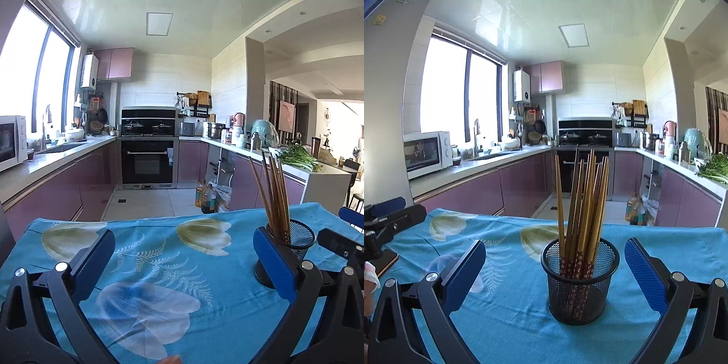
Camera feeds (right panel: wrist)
camera depth of the blue flowered tablecloth @ column 508, row 313 ... 0.2 m
additional distance the spot at pixel column 613, row 57 beyond the spot at pixel column 434, row 223 ... 1.5 m
the spot at pixel column 531, row 100 depth from viewpoint ... 2.8 m
the spot at pixel column 622, row 96 observed depth ... 2.4 m
depth to the spot at pixel column 663, row 116 ... 1.6 m
